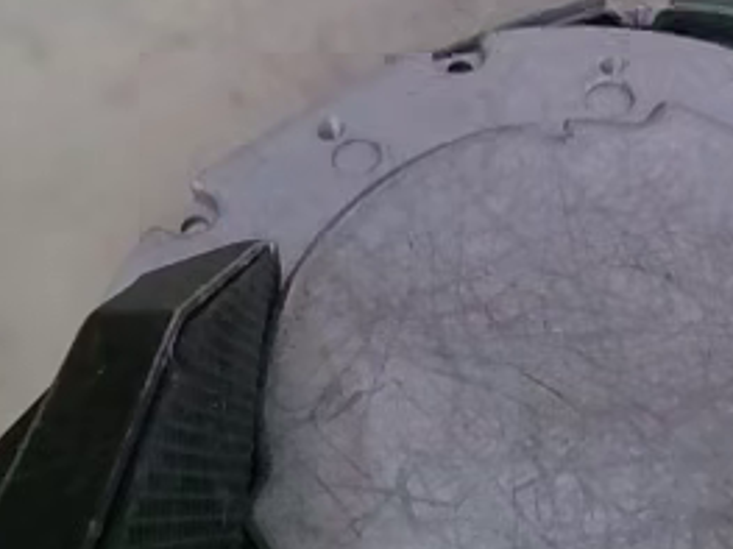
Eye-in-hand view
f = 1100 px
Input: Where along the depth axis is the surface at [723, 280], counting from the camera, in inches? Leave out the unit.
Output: 3.8
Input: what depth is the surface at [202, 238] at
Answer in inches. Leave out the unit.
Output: 4.3
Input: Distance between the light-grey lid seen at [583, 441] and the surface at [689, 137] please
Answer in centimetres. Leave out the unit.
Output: 3.4
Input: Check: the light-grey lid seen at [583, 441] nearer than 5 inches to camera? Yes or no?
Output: yes
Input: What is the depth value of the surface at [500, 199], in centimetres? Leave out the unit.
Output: 10.4
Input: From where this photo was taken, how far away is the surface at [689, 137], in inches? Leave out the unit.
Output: 4.1
